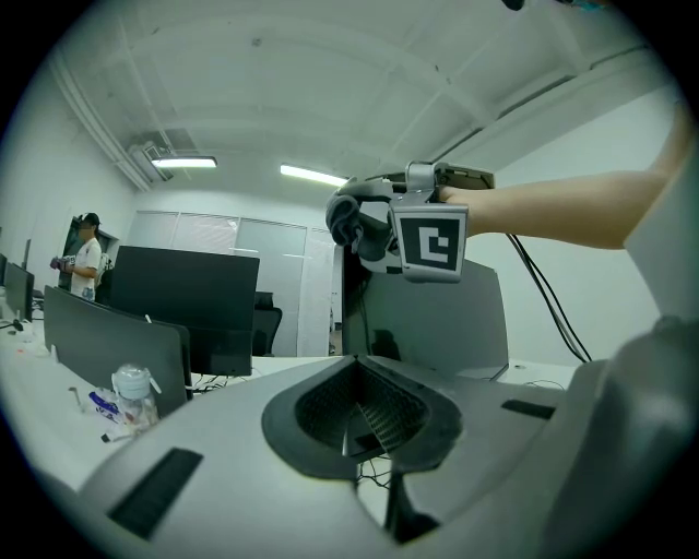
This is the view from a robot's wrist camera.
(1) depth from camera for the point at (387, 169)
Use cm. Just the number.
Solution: 299.2
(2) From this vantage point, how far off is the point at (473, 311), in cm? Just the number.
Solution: 36.0
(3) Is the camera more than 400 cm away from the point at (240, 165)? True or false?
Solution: false
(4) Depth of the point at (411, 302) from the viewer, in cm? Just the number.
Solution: 27.1
